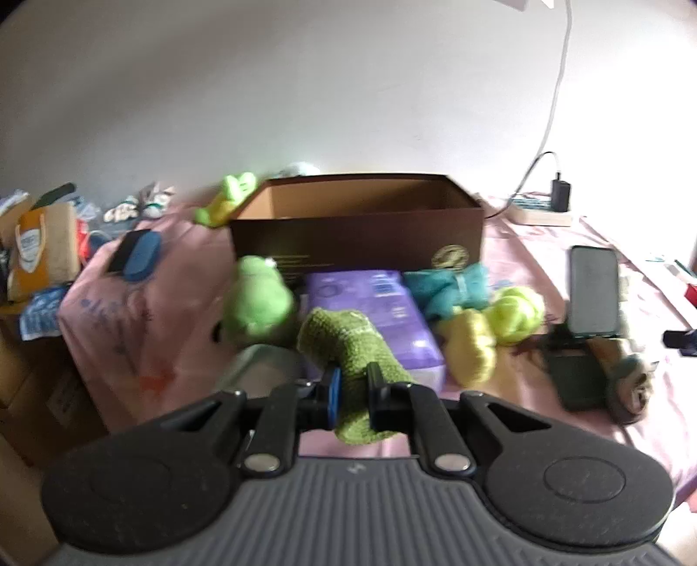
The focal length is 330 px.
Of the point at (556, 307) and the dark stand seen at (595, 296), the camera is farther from the point at (556, 307).
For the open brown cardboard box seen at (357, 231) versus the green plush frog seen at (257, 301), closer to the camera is the green plush frog.
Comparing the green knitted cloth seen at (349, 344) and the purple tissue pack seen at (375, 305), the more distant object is the purple tissue pack.
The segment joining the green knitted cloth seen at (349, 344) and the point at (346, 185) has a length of 45.6 centimeters.
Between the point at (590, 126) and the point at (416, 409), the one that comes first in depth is the point at (416, 409).
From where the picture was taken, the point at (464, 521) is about 4.2 centimeters away.
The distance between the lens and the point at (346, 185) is 54.0 centimeters.
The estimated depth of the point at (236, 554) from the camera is 3.4 centimeters.
